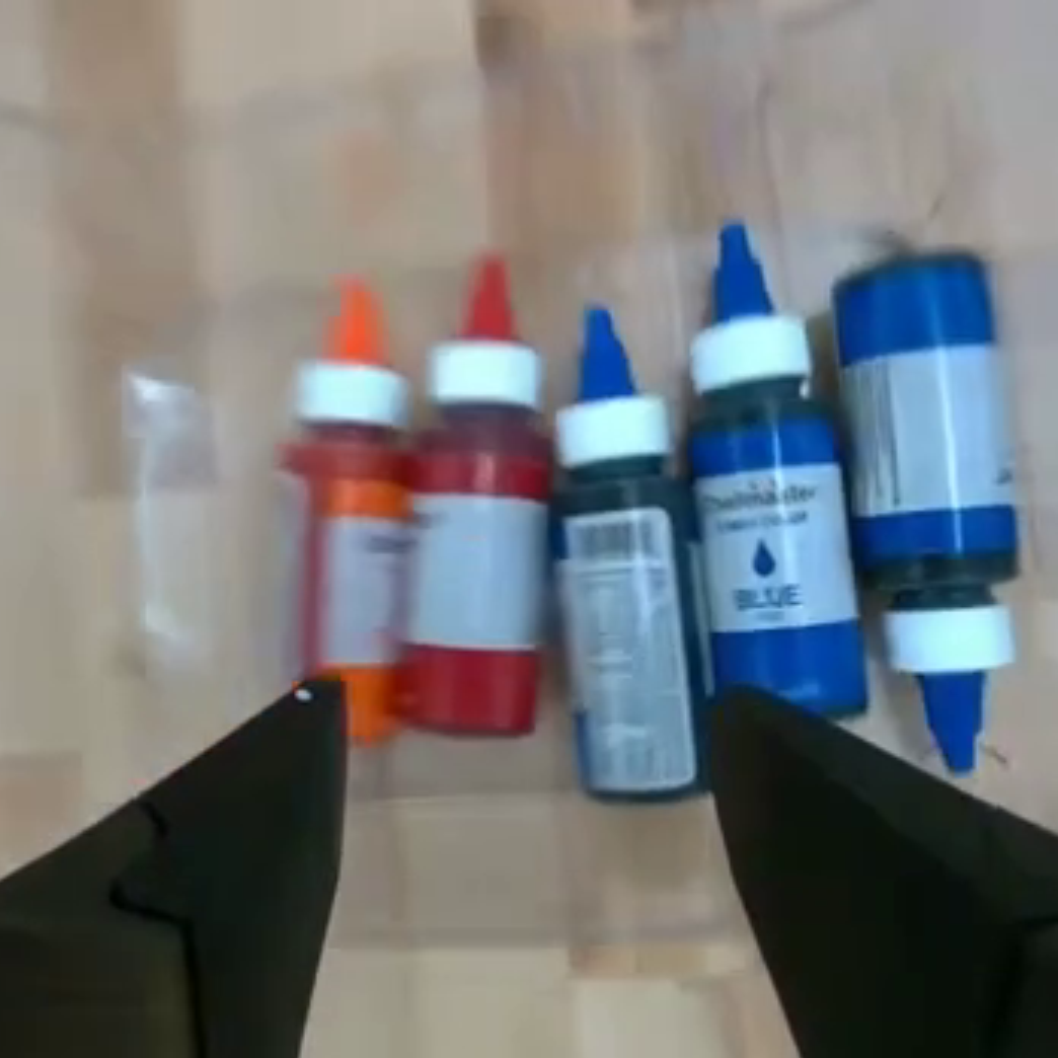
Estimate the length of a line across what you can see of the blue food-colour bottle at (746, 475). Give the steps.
Actual size ~ 3.3 cm
Endpoints: (695, 481), (840, 465)
Apparent size = sqrt((840 - 695)**2 + (481 - 465)**2) = 146 px
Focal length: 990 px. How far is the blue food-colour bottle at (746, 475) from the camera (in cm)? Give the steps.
Depth = focal length * actual size / apparent size = 990 * 3.3 / 146 = 22.4 cm
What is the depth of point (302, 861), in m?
0.086
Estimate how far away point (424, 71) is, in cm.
28.6
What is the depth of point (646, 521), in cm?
23.1
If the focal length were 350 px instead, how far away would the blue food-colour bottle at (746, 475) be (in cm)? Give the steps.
Depth = focal length * actual size / apparent size = 350 * 3.3 / 146 = 7.9 cm
